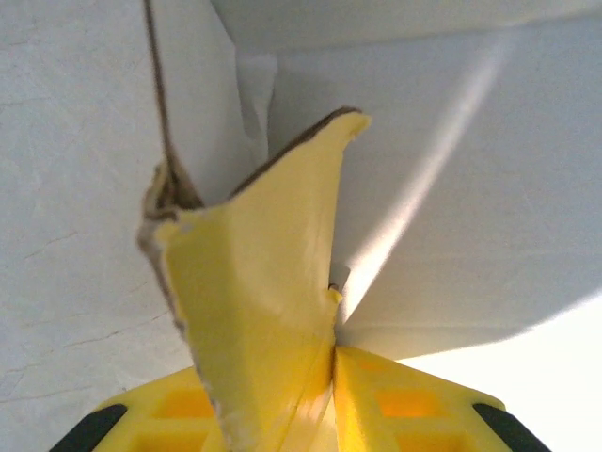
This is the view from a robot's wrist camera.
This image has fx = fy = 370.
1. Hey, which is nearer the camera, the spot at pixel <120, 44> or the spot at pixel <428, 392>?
the spot at pixel <428, 392>
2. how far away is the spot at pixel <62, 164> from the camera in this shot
11.2 centimeters
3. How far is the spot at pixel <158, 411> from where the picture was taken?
6.4 centimeters
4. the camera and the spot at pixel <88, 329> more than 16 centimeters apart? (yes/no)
no
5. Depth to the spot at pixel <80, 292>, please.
11.7 centimeters
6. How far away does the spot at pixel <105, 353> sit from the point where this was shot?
12.0 centimeters
